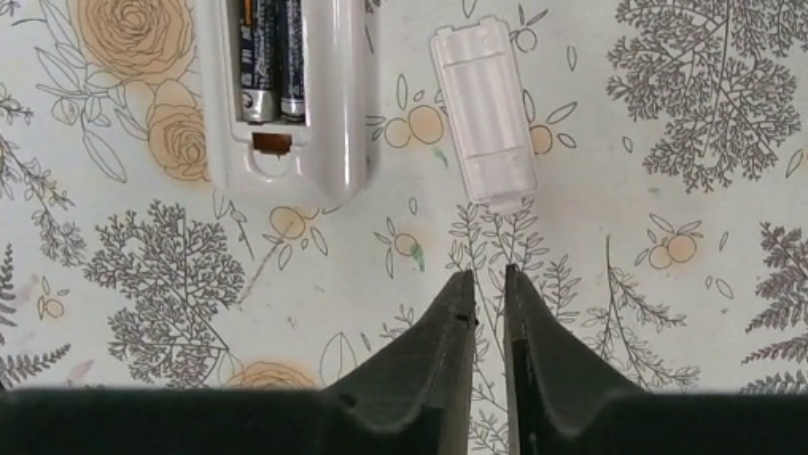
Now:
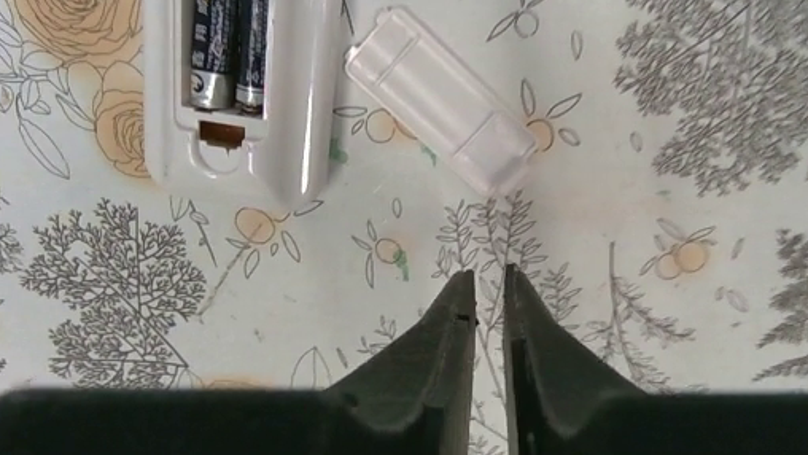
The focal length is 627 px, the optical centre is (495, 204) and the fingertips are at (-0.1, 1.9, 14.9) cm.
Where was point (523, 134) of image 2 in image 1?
[526, 139]
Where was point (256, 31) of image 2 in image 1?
[294, 49]
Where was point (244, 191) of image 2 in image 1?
[294, 192]
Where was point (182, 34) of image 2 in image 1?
[228, 56]
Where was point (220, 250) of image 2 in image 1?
[257, 245]
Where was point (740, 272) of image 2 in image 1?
[727, 263]
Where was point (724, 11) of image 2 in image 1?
[705, 25]
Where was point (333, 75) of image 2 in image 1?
[359, 88]
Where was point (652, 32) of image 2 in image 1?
[640, 45]
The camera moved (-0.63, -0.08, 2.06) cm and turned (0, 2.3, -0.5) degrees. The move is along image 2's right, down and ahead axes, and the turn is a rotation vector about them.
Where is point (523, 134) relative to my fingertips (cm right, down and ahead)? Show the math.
Match in image 1: (526, 139)
Lens distortion: small
With the camera's turn undone = (526, 139) rotated by (0, -2.3, 0.5) degrees = (501, 139)
Parallax in x = 501 - 523 = -22 px
Pixels from centre = 501 - 495 = 6 px
Depth = (focal length * move right - pixels from centre * move ahead) / parallax = (627 * (-0.63) - 6 * 2.06) / (-22) = (-395.01 - 12.36) / (-22) = -407.37 / (-22) = 18.5 cm
Right of the camera = (x - centre x) * depth / focal length = (523 - 495) * 18.5 / 627 = 0.8 cm
Down from the camera = (y - centre y) * depth / focal length = (134 - 204) * 18.5 / 627 = -2.1 cm
Offset = (right, down, depth) - fingertips = (0.8, -2.1, 18.5) - (-0.1, 1.9, 14.9) = (0.9, -4.0, 3.6) cm
If I closed now, would that point be between the fingertips? no
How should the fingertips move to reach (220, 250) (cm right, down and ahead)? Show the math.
Match in image 1: (257, 245)
Lens distortion: small
With the camera's turn undone = (257, 245) rotated by (0, -2.3, 0.5) degrees = (227, 243)
Parallax in x = 227 - 220 = 7 px, too small to triangulate
Depth ≈ 19.6 cm
Right of the camera = (x - centre x) * depth / focal length = (220 - 495) * 19.6 / 627 = -8.6 cm
Down from the camera = (y - centre y) * depth / focal length = (250 - 204) * 19.6 / 627 = 1.4 cm
Offset = (right, down, depth) - fingertips = (-8.6, 1.4, 19.6) - (-0.1, 1.9, 14.9) = (-8.5, -0.5, 4.7) cm
If I closed now, would that point be between the fingertips? no
